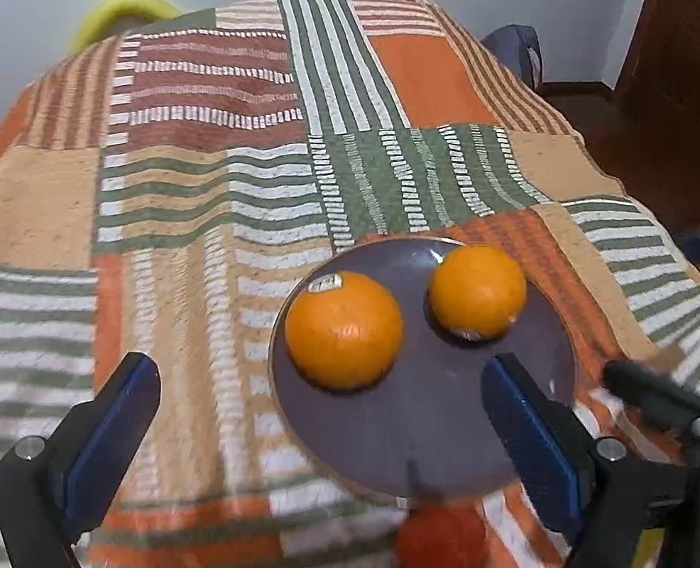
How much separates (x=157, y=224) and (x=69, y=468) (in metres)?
0.288

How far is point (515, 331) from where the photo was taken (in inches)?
11.33

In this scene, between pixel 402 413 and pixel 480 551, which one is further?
pixel 402 413

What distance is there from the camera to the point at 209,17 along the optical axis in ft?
1.451

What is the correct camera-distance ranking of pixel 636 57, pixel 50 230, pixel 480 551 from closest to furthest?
1. pixel 480 551
2. pixel 50 230
3. pixel 636 57

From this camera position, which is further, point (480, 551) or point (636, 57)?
point (636, 57)

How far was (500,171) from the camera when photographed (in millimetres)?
424

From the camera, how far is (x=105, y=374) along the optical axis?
260 mm

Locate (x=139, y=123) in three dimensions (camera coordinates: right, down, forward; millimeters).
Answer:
(-194, -145, 348)

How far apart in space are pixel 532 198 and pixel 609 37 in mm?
1995

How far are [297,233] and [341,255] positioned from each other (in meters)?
0.047

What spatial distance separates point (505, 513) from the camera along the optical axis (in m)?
0.214

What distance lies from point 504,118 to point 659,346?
0.314 meters

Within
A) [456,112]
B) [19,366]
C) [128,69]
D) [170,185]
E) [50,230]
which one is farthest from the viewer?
[456,112]

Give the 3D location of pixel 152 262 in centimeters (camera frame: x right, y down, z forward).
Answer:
(-14.9, -1.5, 30.8)

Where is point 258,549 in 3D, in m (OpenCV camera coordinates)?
(-0.045, 0.142, 0.196)

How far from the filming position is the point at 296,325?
241 mm

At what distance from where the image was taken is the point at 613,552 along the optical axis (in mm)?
49

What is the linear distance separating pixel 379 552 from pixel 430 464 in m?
0.057

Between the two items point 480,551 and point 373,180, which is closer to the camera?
point 480,551

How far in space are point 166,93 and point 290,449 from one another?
13.26 inches

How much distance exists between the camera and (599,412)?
235 millimetres

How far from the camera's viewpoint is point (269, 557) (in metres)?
0.195
